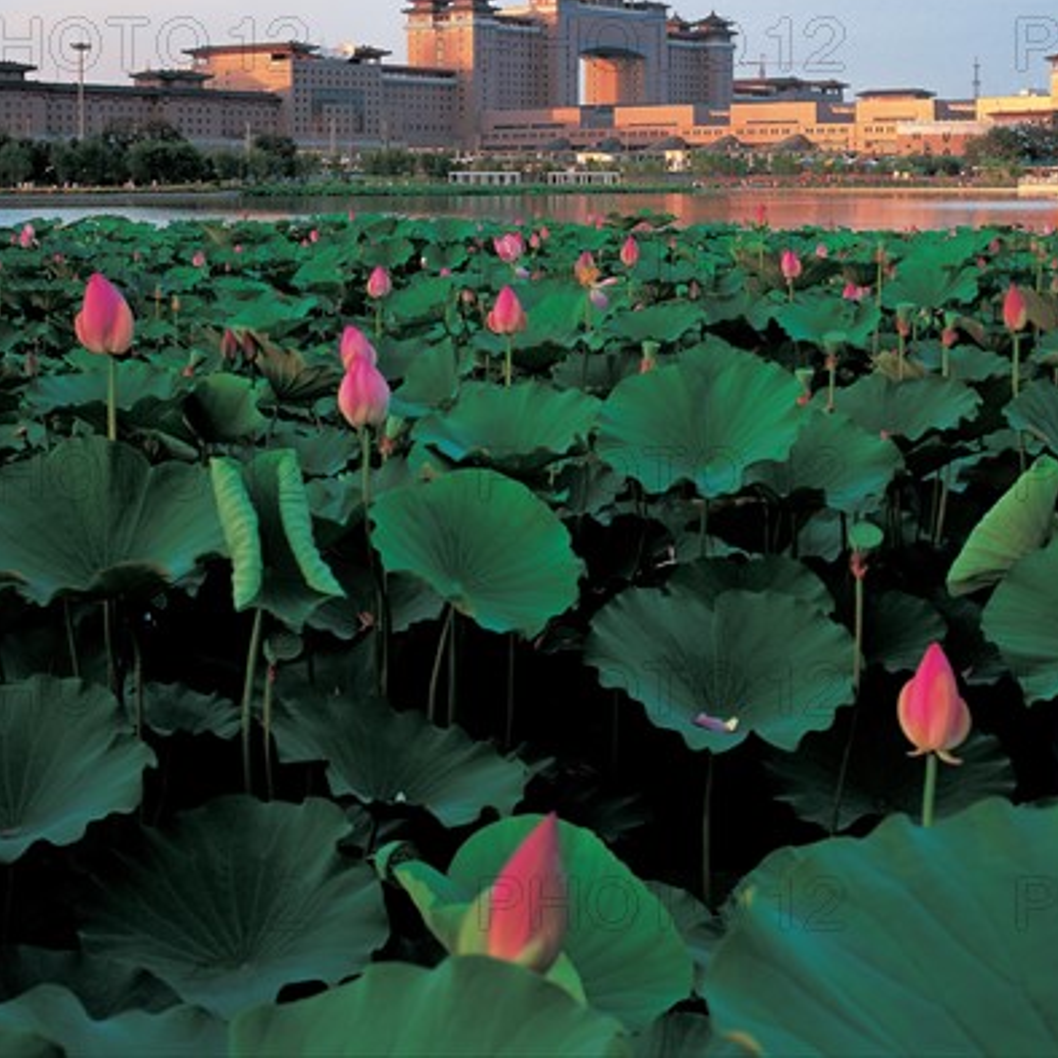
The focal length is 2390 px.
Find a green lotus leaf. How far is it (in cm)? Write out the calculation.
Pixel: (240, 903)
Edges: (87, 917), (379, 890)
Apparent size = √((379 - 87)² + (917 - 890)²) = 293 px
Actual size ≈ 38.6 cm
Depth = focal length · actual size / apparent size = 2390 · 38.6 / 293 = 314.9 cm
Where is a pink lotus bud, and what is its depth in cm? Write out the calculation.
Pixel: (530, 903)
Edges: (519, 965), (543, 817)
Apparent size = √((543 - 519)² + (965 - 817)²) = 150 px
Actual size ≈ 14.2 cm
Depth = focal length · actual size / apparent size = 2390 · 14.2 / 150 = 226.3 cm
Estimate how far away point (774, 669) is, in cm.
371.5
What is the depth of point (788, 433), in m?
4.201
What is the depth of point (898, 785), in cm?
372.7
